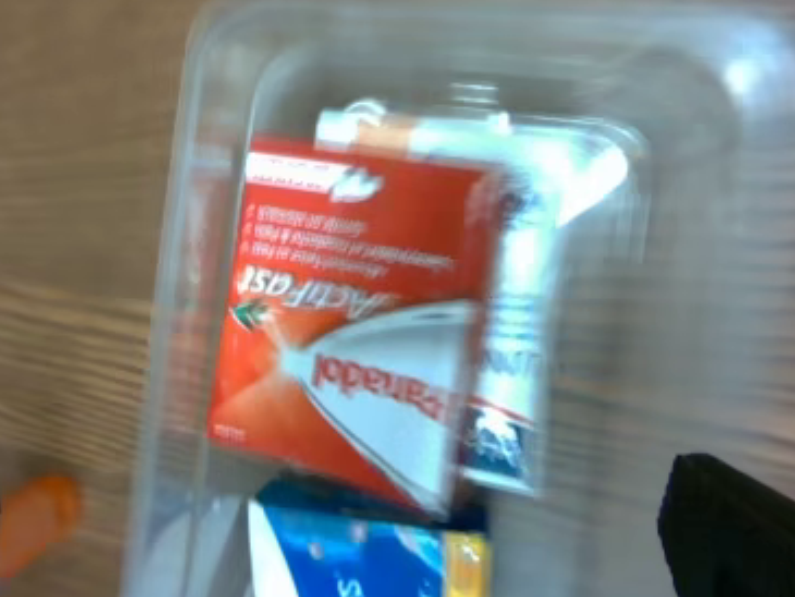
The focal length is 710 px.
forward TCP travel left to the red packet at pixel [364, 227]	9.6 centimetres
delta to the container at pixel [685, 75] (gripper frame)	11.8 centimetres right / 2.4 centimetres up / 15.8 centimetres forward
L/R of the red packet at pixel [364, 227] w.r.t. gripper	right
